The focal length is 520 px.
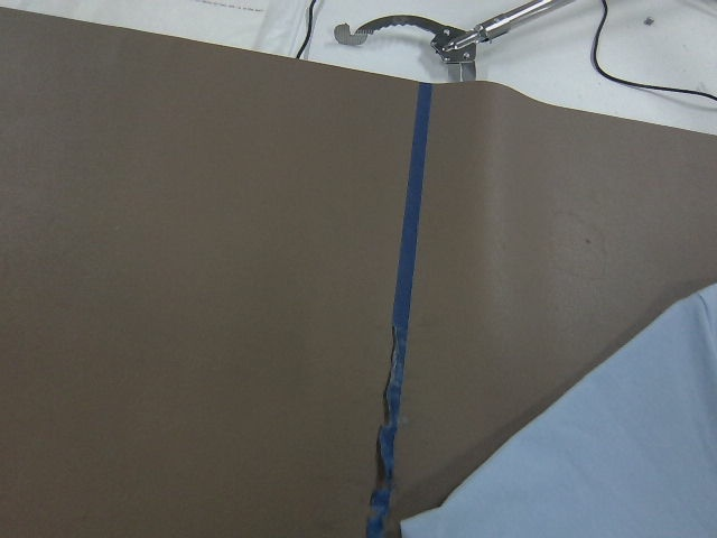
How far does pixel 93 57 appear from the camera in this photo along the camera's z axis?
0.378 m

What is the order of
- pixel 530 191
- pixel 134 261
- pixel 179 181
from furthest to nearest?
pixel 530 191, pixel 179 181, pixel 134 261

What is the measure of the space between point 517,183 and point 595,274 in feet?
0.268

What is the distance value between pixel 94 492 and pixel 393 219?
229 mm

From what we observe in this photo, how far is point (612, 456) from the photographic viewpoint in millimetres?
292

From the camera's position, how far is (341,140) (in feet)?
1.210

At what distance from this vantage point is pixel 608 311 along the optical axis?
33.2cm

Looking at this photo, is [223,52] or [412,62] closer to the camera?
[223,52]

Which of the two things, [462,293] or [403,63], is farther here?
[403,63]

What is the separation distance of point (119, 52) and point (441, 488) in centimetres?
36.9

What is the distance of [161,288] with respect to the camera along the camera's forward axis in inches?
12.15

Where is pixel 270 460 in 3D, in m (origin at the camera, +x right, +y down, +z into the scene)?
(-0.046, 0.099, 0.274)

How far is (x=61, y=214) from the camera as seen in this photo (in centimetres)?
32.2

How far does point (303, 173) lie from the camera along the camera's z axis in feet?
1.159

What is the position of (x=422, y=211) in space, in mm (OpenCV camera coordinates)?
(43, -41, 350)

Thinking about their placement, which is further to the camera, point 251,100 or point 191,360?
point 251,100

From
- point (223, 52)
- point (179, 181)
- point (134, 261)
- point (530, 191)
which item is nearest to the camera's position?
point (134, 261)

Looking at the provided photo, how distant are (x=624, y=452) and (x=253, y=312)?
0.744ft

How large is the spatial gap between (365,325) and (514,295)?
0.321 feet

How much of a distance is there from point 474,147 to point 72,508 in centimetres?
32.9

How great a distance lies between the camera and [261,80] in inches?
15.16

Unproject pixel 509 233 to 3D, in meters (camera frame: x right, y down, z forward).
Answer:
(0.100, -0.026, 0.349)

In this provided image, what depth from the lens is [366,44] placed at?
55.5cm
